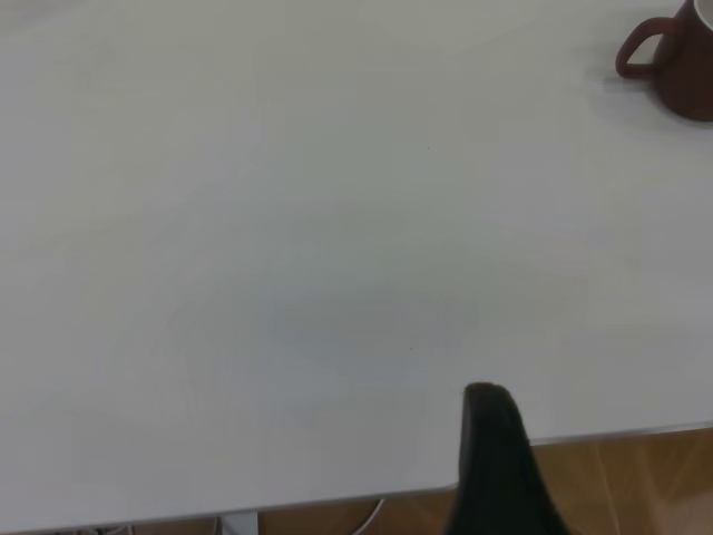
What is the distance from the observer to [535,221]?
49.1 cm

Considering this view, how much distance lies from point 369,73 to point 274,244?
167mm

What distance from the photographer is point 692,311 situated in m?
0.459

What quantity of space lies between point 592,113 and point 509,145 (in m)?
0.070

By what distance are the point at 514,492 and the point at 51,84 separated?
1.866ft

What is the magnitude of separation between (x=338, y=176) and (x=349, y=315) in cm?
11.2

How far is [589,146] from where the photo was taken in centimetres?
51.4

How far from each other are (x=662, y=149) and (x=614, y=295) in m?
0.127

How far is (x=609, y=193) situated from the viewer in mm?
497

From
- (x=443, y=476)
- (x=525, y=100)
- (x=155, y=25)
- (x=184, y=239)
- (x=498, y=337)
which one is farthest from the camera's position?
(x=155, y=25)

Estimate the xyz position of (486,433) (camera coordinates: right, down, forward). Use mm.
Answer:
(19, 24, 104)

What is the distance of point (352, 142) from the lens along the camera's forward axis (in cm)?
52.3

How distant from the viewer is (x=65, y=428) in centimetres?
44.2

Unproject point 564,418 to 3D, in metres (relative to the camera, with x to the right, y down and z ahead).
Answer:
(0.126, 0.090, 0.434)

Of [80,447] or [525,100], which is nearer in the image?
[80,447]

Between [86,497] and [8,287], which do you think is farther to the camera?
[8,287]

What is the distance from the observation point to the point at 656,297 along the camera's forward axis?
46.4 centimetres

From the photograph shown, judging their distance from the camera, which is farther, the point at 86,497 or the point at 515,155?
the point at 515,155

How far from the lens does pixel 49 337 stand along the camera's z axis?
46.8 centimetres

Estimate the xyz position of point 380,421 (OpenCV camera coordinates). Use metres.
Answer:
(0.010, 0.094, 0.437)

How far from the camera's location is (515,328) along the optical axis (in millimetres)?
459

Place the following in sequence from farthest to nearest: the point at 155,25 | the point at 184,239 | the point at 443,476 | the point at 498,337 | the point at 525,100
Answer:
the point at 155,25
the point at 525,100
the point at 184,239
the point at 498,337
the point at 443,476

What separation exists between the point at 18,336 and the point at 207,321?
128mm
